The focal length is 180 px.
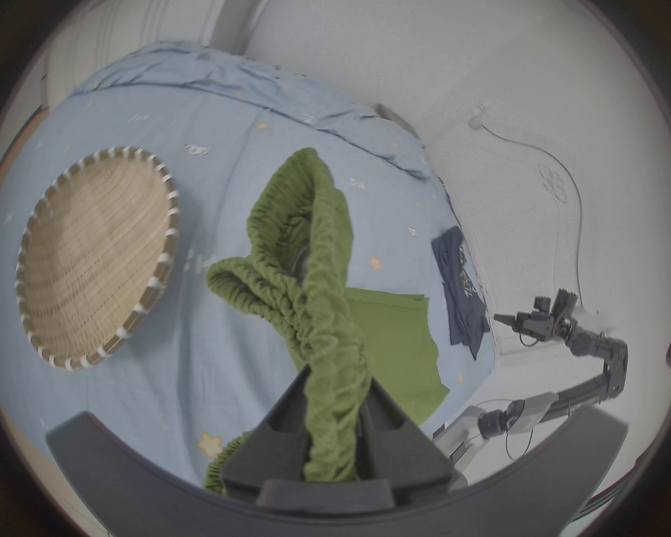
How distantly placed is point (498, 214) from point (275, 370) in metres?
1.117

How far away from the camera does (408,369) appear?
1.056ft

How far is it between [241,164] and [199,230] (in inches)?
6.70

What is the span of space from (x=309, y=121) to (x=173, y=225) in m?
0.537

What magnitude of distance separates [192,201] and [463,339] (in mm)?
771

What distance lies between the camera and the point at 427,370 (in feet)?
1.138

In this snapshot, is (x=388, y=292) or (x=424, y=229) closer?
(x=388, y=292)

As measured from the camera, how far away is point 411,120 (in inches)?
51.21

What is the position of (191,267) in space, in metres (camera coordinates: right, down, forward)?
(-0.197, -0.002, 0.208)

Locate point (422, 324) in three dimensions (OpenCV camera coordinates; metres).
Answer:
(0.202, 0.130, 0.387)

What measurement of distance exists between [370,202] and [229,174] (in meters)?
0.352

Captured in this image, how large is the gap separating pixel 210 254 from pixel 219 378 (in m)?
0.168

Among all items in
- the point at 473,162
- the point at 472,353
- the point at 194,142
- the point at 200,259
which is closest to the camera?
the point at 200,259

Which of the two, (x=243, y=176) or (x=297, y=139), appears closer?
(x=243, y=176)

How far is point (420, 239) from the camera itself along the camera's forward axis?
1.831ft

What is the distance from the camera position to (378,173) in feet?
1.893

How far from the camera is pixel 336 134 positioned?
1.743ft

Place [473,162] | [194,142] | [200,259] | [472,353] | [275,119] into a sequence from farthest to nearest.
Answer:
1. [473,162]
2. [472,353]
3. [275,119]
4. [194,142]
5. [200,259]

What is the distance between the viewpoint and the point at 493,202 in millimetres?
729

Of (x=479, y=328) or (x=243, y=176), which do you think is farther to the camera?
(x=479, y=328)

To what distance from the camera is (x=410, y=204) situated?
2.016ft

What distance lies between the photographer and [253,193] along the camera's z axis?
30.0cm

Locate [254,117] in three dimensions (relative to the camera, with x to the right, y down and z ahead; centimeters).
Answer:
(-21.7, -41.0, 37.5)
